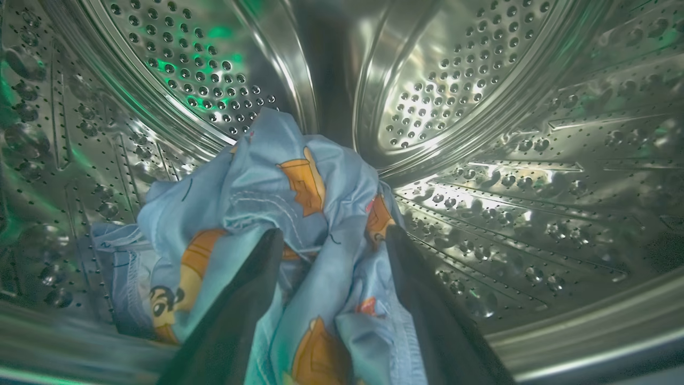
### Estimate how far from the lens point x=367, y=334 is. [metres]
0.109 m or so.

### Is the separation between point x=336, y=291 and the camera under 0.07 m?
No

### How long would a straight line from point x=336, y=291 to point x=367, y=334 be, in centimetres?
Estimated: 2.2 cm.

